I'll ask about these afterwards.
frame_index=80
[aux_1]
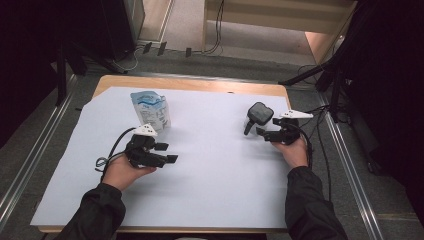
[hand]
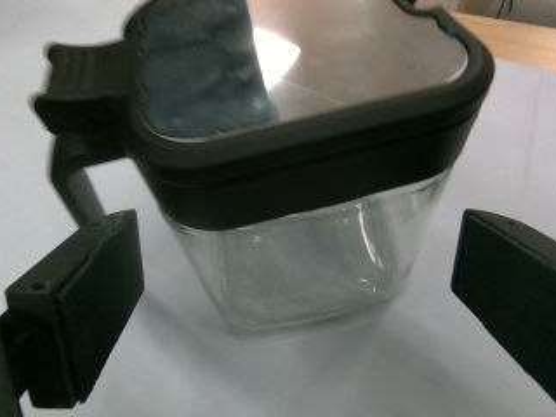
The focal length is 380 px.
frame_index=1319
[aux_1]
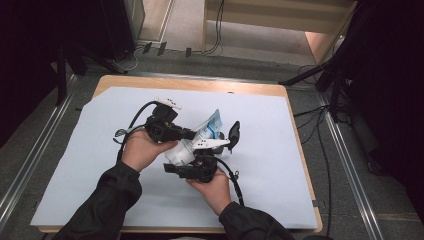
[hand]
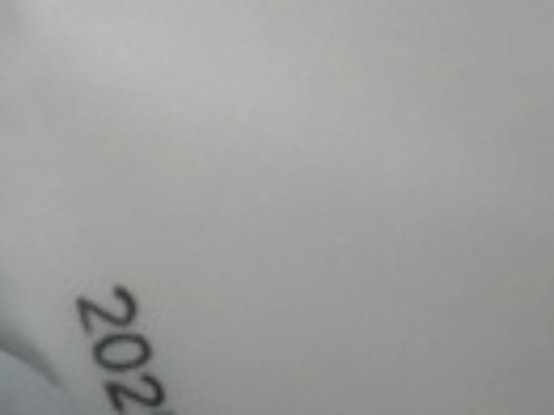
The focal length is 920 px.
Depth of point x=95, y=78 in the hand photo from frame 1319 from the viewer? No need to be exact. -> I'd estimate 3 inches.
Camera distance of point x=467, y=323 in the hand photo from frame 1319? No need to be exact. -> Point x=467, y=323 in the hand photo from frame 1319 sits about 2 inches away.
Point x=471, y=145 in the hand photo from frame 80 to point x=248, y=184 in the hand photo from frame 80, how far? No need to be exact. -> approx 6 inches
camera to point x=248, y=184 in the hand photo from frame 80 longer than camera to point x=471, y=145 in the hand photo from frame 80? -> No.
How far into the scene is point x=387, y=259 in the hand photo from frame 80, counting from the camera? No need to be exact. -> Point x=387, y=259 in the hand photo from frame 80 sits about 6 inches away.
